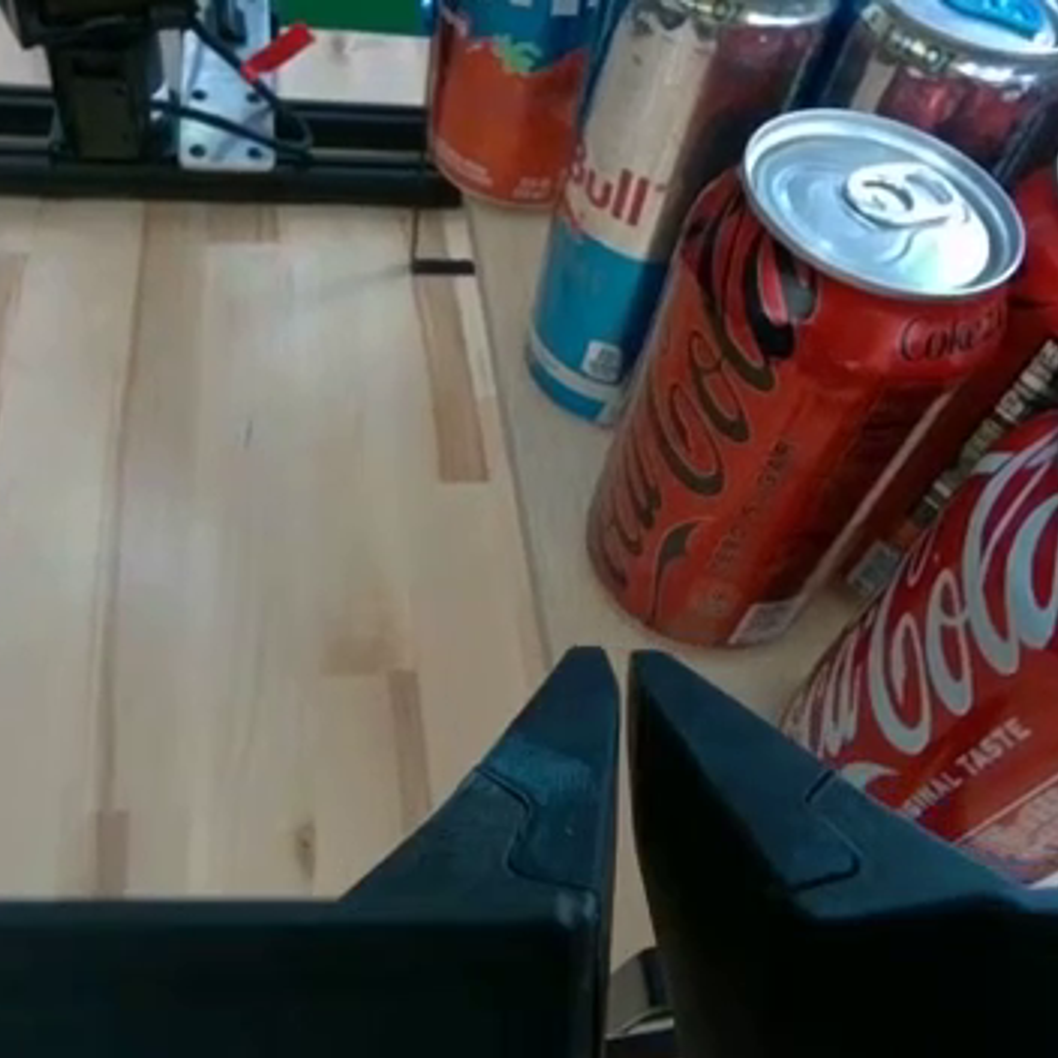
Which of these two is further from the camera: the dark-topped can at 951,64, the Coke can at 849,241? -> The dark-topped can.
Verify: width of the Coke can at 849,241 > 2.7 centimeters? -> Yep.
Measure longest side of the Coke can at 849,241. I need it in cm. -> Around 12.5 centimeters.
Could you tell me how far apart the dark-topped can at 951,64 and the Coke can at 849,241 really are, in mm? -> Around 64 millimeters.
